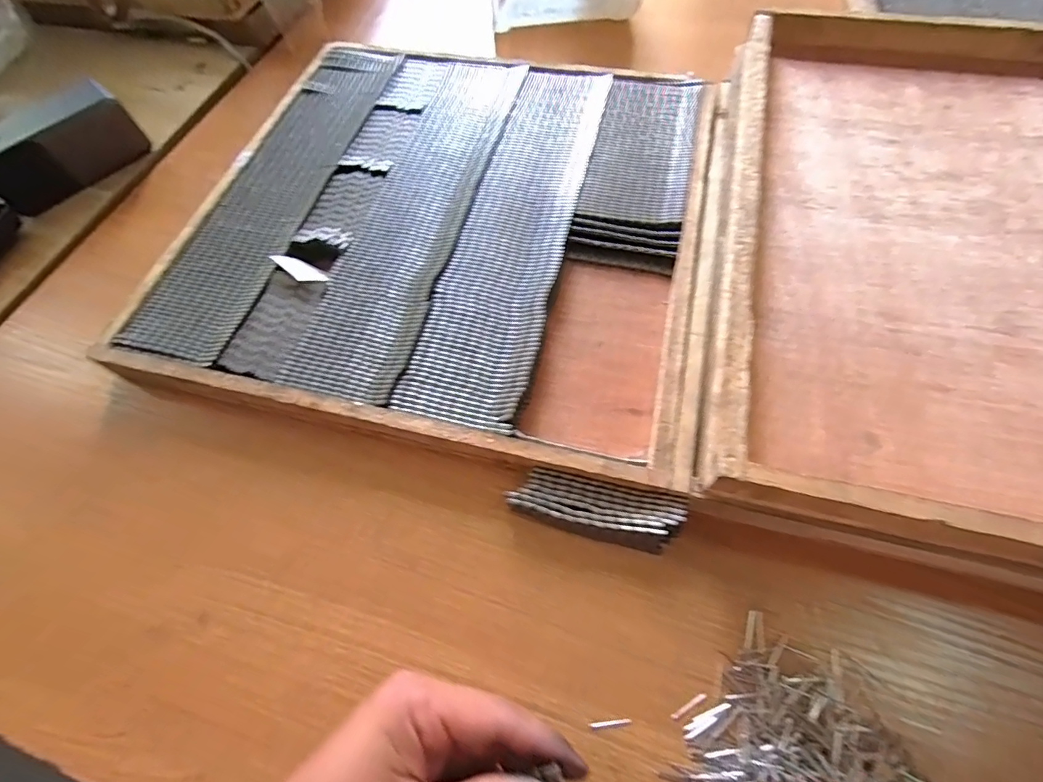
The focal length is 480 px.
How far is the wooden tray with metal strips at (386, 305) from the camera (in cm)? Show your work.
Edge pixels: (93, 355), (691, 469)
Actual size ≈ 50.3 cm
Size in pixels = √((691 - 93)² + (469 - 355)²) = 609 px
Depth = focal length · actual size / size in pixels = 480 · 50.3 / 609 = 39.6 cm
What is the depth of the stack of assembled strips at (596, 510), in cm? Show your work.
Edge pixels: (505, 493), (679, 532)
Actual size ≈ 10.6 cm
Size in pixels = √((679 - 505)² + (532 - 493)²) = 178 px
Depth = focal length · actual size / size in pixels = 480 · 10.6 / 178 = 28.6 cm
